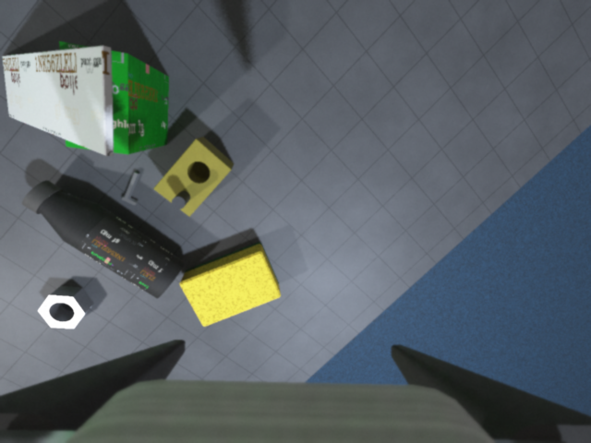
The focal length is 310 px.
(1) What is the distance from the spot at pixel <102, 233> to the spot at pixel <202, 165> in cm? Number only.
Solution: 11
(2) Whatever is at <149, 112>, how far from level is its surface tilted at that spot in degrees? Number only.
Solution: 90
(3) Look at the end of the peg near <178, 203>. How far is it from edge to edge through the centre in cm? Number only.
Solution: 1
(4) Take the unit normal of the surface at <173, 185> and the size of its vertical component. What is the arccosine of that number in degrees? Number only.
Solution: 0
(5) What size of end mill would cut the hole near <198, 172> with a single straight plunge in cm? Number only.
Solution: 2
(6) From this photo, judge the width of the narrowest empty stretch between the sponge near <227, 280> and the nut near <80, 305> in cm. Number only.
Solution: 11
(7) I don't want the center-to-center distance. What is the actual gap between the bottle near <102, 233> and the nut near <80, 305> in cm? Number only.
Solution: 6
